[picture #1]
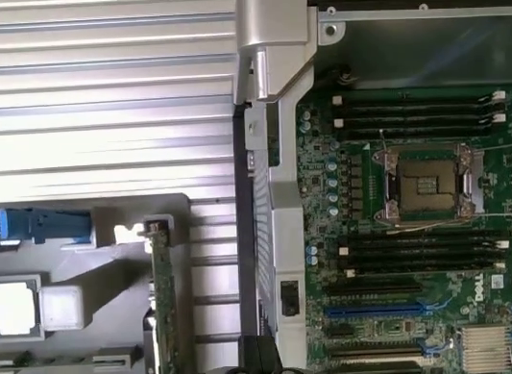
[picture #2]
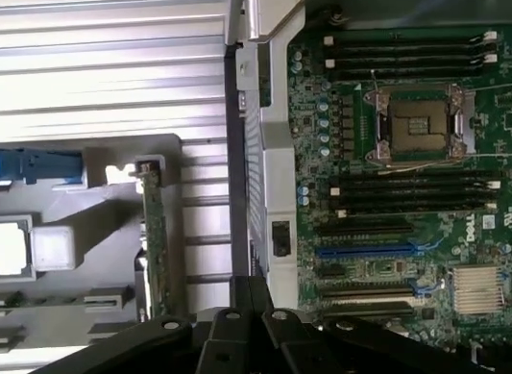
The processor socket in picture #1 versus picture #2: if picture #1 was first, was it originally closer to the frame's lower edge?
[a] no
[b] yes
b
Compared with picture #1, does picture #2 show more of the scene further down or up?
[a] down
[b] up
a
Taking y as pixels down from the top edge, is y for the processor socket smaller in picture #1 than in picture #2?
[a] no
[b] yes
a
